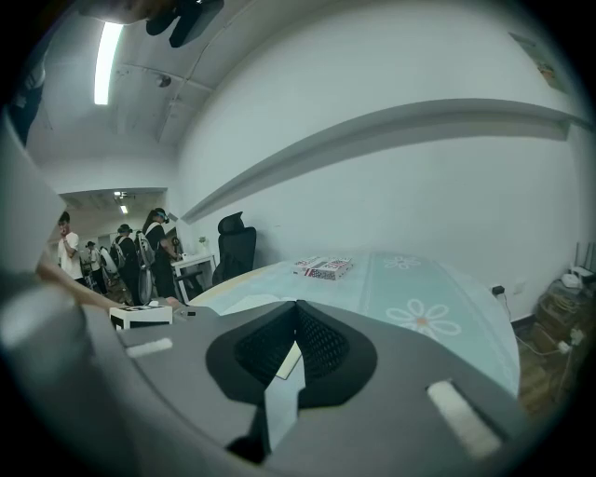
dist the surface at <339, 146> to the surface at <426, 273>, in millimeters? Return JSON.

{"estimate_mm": 843}

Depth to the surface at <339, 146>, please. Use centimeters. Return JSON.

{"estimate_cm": 80.5}

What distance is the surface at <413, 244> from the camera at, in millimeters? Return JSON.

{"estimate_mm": 667}

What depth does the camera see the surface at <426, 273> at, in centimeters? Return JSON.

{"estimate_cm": 36.8}

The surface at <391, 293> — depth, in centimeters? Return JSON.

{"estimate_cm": 32.9}

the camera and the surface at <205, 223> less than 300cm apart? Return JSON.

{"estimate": true}

